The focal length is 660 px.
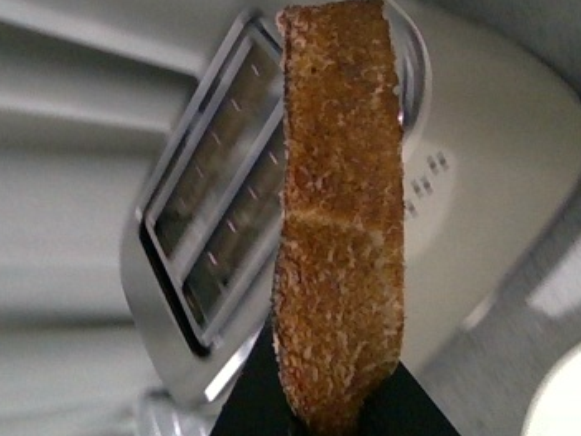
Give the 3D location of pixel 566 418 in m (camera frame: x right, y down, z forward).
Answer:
(0.155, 0.112, 0.393)

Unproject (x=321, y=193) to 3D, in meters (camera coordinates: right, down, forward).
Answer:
(0.004, -0.003, 0.081)

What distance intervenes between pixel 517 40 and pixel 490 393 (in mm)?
233

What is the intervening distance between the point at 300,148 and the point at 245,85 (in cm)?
28.7

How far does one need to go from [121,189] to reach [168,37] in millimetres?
124

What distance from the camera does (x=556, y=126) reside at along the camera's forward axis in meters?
0.360

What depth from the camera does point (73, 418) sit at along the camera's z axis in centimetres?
65.9

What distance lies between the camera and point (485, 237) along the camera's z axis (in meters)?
0.368

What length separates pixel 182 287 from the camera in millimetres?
391

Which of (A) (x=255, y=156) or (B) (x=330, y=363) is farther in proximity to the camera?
(A) (x=255, y=156)

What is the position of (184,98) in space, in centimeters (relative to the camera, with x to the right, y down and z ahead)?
(-7.9, -8.8, 47.9)

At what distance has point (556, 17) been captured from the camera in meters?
0.428

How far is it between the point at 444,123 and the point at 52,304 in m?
0.417

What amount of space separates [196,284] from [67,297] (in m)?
0.246

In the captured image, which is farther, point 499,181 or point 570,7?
point 570,7

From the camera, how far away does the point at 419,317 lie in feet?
1.305

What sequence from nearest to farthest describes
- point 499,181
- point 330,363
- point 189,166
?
point 330,363, point 499,181, point 189,166

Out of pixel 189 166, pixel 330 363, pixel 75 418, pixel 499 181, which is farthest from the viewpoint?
pixel 75 418

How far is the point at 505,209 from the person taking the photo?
1.180 feet

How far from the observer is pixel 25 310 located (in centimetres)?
56.8

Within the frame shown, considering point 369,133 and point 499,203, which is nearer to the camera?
point 369,133

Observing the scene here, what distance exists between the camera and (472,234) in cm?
35.9

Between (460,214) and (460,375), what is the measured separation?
166 mm
